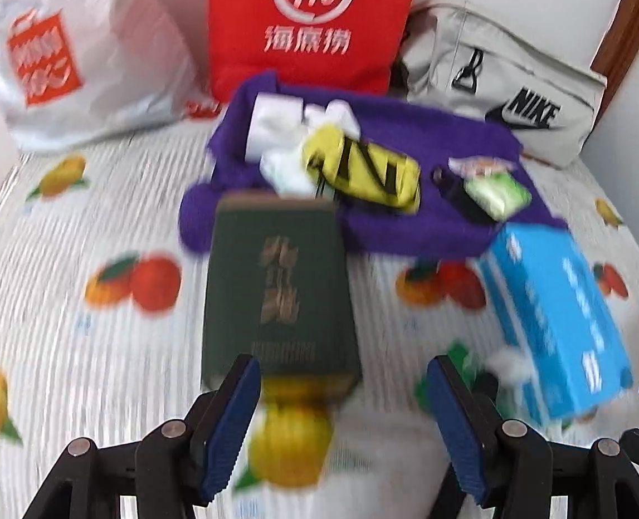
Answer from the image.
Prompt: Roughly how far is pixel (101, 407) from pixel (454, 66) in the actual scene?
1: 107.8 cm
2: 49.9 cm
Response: 2

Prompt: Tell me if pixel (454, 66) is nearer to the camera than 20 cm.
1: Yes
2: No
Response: 2

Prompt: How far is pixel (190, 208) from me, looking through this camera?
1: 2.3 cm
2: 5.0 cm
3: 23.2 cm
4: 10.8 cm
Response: 3

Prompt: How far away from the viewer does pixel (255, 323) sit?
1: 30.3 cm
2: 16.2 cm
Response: 2

